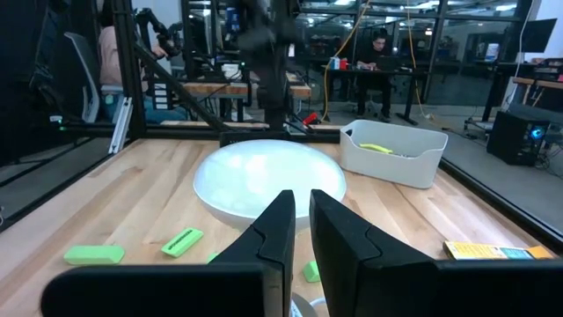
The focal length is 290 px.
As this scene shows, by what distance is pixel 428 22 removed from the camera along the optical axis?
3640 millimetres

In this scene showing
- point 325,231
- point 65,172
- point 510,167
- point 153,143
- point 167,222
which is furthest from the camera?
point 510,167

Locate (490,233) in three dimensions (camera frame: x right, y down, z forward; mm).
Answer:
(300, 109, 405)

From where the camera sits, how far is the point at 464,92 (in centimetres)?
403.5

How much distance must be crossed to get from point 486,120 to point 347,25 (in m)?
2.26

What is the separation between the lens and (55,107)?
743mm

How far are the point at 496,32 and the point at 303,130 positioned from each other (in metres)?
4.36

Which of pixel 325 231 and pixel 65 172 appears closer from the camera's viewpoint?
pixel 325 231

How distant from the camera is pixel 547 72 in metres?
3.05

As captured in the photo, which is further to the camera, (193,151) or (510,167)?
(510,167)

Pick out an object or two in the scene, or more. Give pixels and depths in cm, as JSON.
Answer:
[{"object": "orange-yellow box", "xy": [497, 252], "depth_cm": 35.3}]

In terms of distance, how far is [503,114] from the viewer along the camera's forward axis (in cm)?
305.5

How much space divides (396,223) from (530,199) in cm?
259.7

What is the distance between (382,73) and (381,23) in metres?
0.63

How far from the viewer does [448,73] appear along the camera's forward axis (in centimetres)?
401.7

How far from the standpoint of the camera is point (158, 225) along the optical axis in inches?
15.61

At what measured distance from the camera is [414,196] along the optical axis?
19.81 inches

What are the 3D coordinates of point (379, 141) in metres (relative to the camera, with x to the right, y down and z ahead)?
(0.229, -0.038, 0.664)
